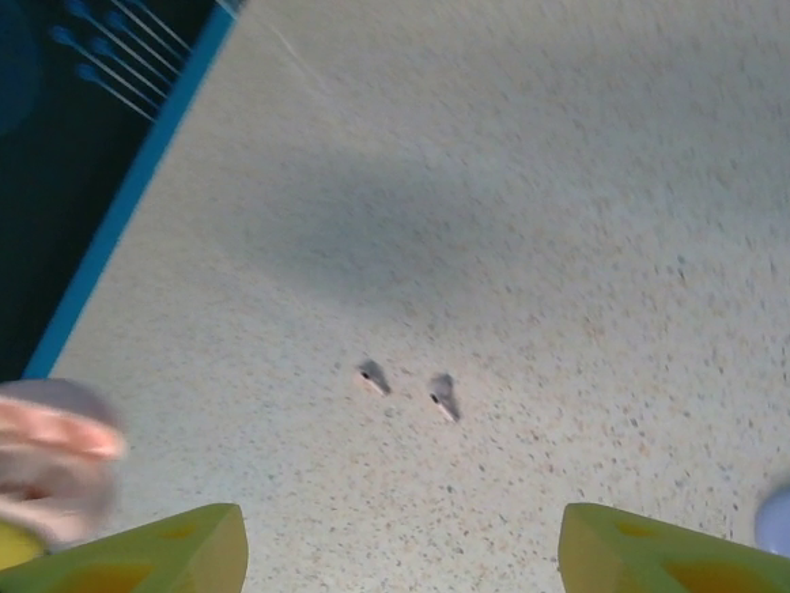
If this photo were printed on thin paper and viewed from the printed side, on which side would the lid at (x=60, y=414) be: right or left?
left
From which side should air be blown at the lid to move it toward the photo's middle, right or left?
left
